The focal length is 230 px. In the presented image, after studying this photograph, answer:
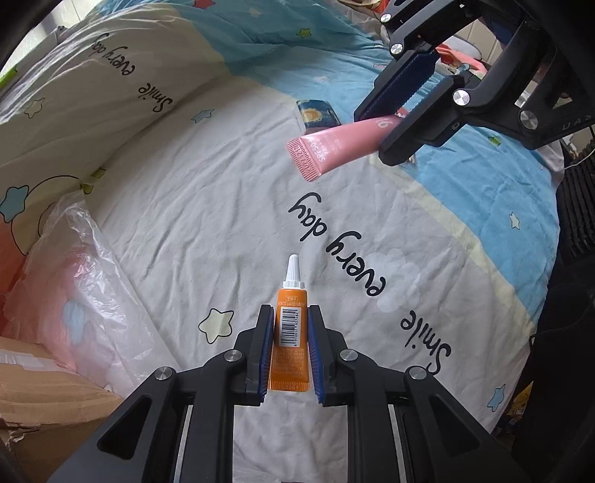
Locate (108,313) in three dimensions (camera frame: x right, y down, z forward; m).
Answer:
(-0.176, 0.058, 0.167)

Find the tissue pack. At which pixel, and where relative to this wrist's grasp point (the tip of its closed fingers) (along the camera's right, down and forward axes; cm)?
(318,115), offset (3.5, -19.5, 9.8)

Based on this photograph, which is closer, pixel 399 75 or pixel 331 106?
pixel 399 75

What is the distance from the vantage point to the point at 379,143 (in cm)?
8.7

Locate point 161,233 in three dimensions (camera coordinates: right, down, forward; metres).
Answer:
(-0.131, -0.021, 0.209)

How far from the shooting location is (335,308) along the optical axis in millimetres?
180

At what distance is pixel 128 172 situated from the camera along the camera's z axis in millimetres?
244

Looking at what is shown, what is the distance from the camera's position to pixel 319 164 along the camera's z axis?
8.9cm

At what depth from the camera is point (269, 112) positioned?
264 mm

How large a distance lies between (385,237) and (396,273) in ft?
0.12

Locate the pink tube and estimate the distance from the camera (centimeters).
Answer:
(335, 149), 8.8 centimeters

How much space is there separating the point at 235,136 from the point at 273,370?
25.7 centimetres

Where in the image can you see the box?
(41, 390)

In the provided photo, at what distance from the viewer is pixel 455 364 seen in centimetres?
15.6

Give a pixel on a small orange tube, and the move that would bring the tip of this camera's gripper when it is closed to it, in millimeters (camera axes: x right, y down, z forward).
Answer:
(291, 327), offset (2, 2, -20)

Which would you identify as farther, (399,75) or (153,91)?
(153,91)

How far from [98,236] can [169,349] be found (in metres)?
0.14

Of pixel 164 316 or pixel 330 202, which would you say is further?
pixel 330 202

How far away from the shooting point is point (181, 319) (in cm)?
18.1

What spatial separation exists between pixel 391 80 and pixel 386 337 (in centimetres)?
18.0

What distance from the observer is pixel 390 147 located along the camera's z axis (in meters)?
0.08
